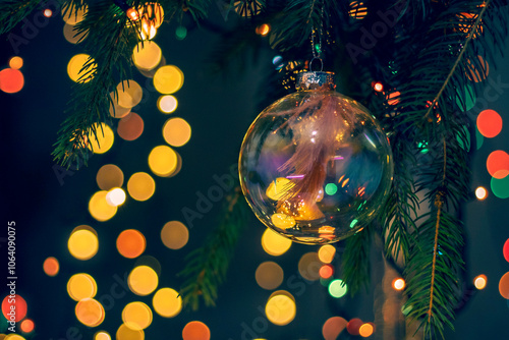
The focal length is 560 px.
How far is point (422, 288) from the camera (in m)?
0.346
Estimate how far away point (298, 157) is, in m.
0.274
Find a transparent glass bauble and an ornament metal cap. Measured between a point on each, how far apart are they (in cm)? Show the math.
Transparent glass bauble: at (315, 164), depth ~ 27.3 cm
Ornament metal cap: at (315, 80), depth ~ 29.8 cm
Gap across the image ~ 4.5 cm
Depth gap = 29.8 - 27.3 = 2.5 cm
Straight-line distance = sqrt(gap across the image**2 + depth gap**2) = sqrt(4.5**2 + 2.5**2) = 5.1 cm
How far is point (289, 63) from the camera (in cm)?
35.0
